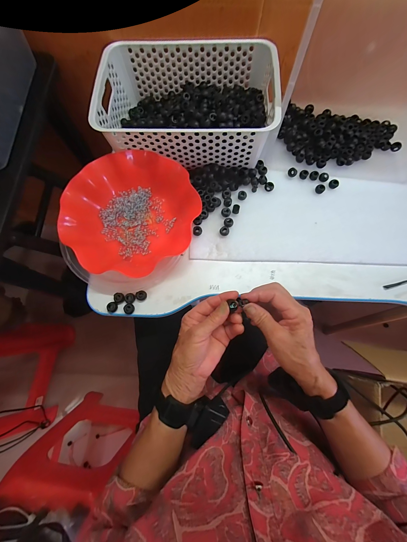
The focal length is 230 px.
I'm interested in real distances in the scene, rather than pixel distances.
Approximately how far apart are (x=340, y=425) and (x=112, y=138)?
546mm

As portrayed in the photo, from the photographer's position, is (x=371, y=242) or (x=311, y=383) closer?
(x=311, y=383)

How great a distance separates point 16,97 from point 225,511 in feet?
2.092

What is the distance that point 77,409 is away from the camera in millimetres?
840

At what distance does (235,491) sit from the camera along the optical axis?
24.9cm

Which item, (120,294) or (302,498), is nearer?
(302,498)

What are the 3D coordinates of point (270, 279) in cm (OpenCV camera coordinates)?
(12.2, 1.6, 41.0)

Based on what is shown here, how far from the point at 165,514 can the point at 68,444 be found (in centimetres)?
96.5

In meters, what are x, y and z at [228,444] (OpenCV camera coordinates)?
(0.033, 0.235, 0.304)

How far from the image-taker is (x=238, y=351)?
0.549 meters

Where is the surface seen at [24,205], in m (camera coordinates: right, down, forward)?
(-0.387, -0.141, 0.486)

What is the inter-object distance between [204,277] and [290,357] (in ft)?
0.634

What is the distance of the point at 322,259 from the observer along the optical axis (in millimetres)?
419

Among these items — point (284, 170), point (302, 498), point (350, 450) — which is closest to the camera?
point (302, 498)

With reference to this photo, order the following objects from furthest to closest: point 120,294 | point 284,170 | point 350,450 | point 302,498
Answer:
point 284,170 → point 120,294 → point 350,450 → point 302,498

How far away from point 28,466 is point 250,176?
0.802 meters

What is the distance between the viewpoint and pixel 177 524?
0.204 meters

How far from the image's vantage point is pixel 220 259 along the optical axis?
41.7cm

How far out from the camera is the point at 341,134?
17.96 inches

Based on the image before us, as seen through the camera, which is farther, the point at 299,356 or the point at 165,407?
the point at 165,407

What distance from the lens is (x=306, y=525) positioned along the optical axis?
0.207 metres

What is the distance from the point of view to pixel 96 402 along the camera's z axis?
0.913m

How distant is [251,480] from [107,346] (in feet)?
3.150
